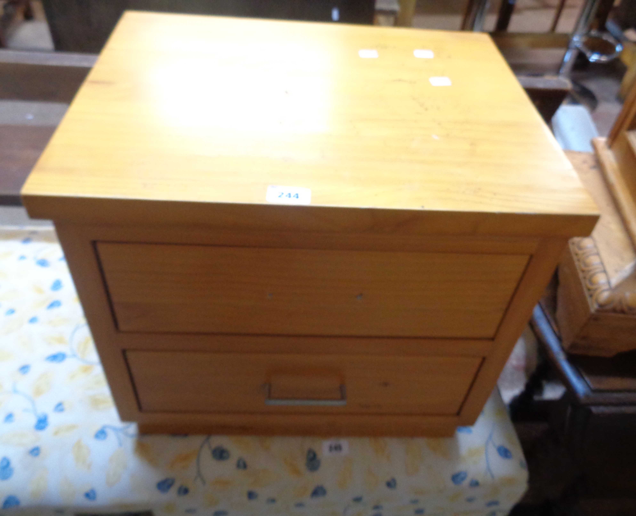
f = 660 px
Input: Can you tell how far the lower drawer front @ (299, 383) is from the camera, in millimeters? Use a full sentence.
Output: From the lens, the lower drawer front @ (299, 383) is about 803 mm away.
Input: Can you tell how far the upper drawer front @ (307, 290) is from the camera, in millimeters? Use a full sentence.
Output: From the lens, the upper drawer front @ (307, 290) is about 700 mm away.
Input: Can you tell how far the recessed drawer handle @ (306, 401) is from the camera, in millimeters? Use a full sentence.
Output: From the lens, the recessed drawer handle @ (306, 401) is about 814 mm away.
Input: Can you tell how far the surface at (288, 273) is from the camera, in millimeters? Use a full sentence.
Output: From the lens, the surface at (288, 273) is about 684 mm away.
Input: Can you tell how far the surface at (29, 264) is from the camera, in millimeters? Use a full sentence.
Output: From the lens, the surface at (29, 264) is about 1098 mm away.
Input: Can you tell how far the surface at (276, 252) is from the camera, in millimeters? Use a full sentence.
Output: From the lens, the surface at (276, 252) is about 665 mm away.
